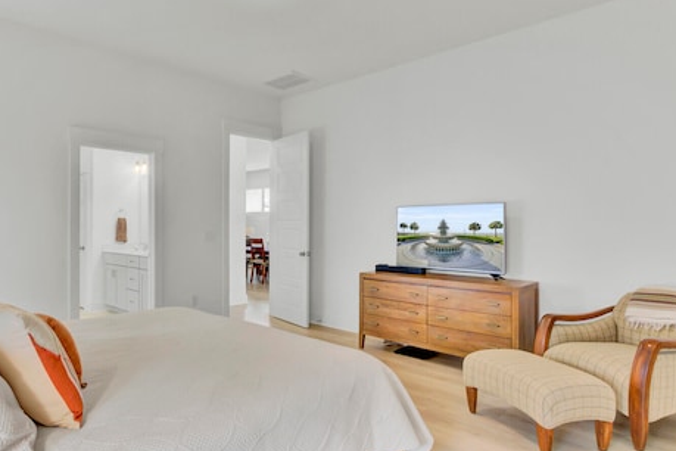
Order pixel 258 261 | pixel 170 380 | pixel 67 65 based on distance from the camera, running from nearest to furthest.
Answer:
1. pixel 170 380
2. pixel 67 65
3. pixel 258 261

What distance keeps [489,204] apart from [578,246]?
70 centimetres

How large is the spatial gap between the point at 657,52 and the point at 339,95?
280 cm

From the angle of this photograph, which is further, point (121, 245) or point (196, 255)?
point (121, 245)

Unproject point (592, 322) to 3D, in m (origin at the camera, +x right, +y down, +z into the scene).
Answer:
(1.70, 0.64, 3.27)

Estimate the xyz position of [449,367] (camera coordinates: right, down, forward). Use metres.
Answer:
(0.89, 1.15, 3.85)

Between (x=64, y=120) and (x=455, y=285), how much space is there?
11.6 ft

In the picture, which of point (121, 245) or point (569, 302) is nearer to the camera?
point (569, 302)

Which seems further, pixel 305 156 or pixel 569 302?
pixel 305 156

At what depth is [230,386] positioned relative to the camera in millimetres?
1635

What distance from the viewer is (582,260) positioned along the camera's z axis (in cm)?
357

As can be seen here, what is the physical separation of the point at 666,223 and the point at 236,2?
328 centimetres

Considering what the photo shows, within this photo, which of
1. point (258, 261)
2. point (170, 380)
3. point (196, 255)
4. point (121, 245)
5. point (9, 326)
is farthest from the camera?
point (258, 261)

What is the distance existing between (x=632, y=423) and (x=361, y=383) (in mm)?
1614

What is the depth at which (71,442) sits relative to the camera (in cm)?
119

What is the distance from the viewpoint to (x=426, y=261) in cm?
423

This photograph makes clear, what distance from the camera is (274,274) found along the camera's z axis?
5.48 m

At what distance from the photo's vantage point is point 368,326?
4.31 meters

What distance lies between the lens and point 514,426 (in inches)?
110

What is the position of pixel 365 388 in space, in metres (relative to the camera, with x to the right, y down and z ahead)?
(0.10, 0.66, 1.90)

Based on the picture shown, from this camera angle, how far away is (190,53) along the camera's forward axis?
3998 millimetres

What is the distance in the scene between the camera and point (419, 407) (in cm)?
302

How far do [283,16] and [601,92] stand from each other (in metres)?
2.40
